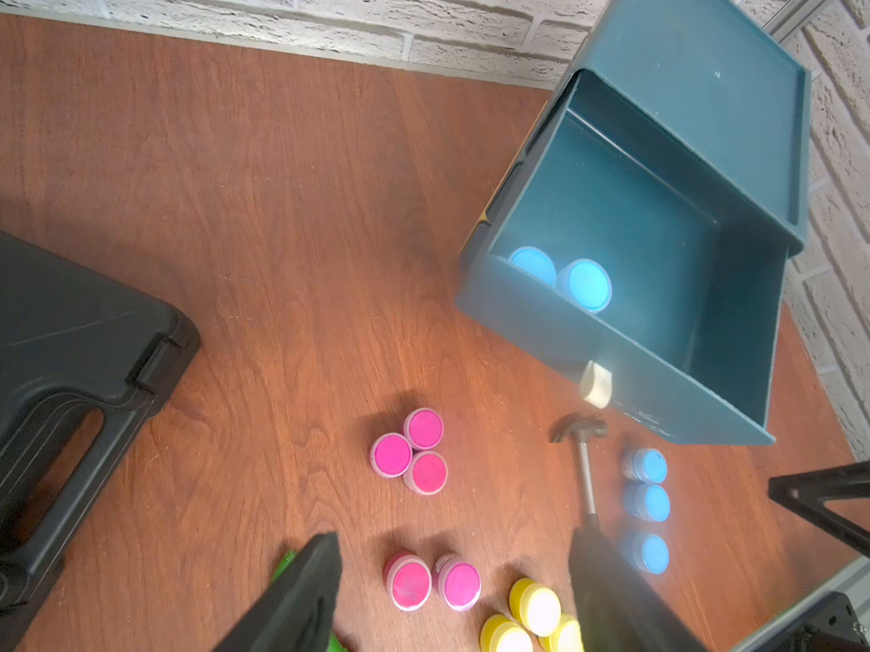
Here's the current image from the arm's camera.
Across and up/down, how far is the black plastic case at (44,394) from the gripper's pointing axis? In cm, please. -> 24.9 to the left, 4.2 down
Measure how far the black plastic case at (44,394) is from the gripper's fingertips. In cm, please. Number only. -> 27.9
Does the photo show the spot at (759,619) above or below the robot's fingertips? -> below
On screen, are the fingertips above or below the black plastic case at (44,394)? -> below
